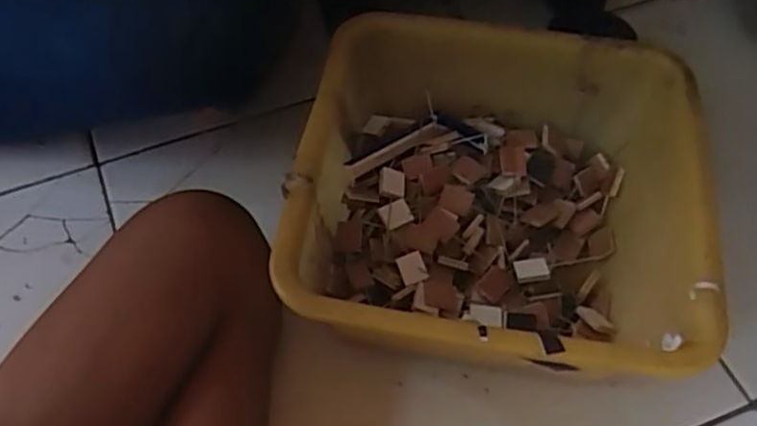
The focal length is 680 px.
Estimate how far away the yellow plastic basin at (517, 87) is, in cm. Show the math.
Endpoints: (282, 195), (715, 195)
Real size ≈ 32.2 cm
Size in pixels = 715 − 282 = 433 px
Distance from the camera = focal length × real size / size in pixels = 680 × 32.2 / 433 = 50.6 cm
